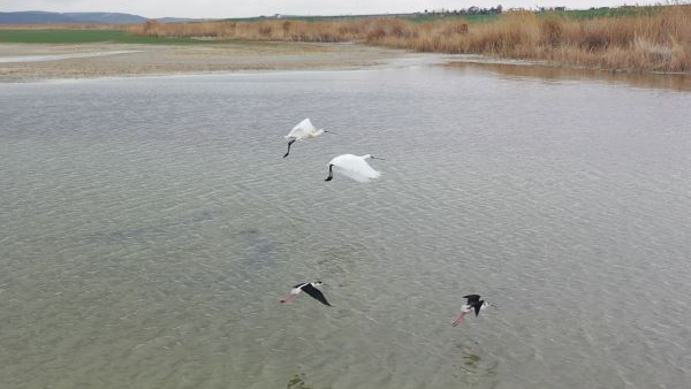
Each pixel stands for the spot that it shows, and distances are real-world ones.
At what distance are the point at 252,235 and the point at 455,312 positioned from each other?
246 cm

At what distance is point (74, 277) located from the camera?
232 inches

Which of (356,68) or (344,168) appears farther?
(356,68)

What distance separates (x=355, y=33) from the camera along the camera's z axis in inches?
1877

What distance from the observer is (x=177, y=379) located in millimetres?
4261

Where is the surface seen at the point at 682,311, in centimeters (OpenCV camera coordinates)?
(241, 84, 523)

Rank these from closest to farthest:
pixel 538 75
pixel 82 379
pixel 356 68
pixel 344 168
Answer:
pixel 82 379
pixel 344 168
pixel 538 75
pixel 356 68

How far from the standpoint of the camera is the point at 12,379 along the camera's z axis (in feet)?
14.0

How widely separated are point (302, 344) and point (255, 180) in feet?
15.2

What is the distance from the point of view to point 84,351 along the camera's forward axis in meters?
4.61

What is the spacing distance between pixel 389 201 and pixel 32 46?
3585 centimetres

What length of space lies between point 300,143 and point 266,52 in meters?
24.5

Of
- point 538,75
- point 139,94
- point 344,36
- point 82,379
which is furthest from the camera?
point 344,36

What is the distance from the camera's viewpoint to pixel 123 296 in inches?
217

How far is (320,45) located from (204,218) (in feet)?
117

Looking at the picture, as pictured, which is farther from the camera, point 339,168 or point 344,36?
point 344,36

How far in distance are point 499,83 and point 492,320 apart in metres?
16.7

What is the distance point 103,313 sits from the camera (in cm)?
519

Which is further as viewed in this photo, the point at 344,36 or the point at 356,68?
the point at 344,36

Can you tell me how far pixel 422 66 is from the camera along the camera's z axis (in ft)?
93.5

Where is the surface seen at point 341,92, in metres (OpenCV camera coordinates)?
(-0.10, -2.62, 19.03)

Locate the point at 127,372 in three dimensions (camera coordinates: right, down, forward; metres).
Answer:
(-1.28, 1.04, 4.34)

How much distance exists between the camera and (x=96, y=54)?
107ft
